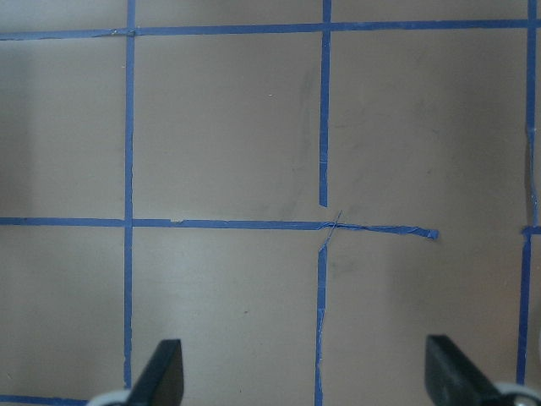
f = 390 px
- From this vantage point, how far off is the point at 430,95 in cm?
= 46.0
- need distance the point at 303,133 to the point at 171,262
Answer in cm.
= 22.8
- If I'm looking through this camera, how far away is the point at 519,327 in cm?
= 45.8
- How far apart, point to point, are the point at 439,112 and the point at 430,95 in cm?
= 2.3
